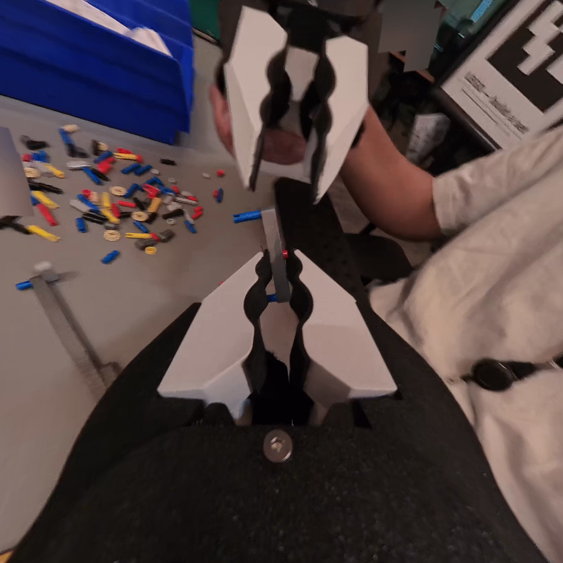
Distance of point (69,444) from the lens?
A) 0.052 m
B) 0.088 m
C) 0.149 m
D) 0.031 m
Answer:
C
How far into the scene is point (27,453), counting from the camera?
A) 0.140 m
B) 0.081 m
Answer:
A
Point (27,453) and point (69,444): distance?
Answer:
0.019 m
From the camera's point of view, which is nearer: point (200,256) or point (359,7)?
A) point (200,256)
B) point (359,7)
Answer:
B
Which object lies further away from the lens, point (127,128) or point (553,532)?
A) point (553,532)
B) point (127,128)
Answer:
B
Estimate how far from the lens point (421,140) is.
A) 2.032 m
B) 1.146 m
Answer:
A
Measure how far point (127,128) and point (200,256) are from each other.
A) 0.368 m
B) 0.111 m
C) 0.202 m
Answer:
C
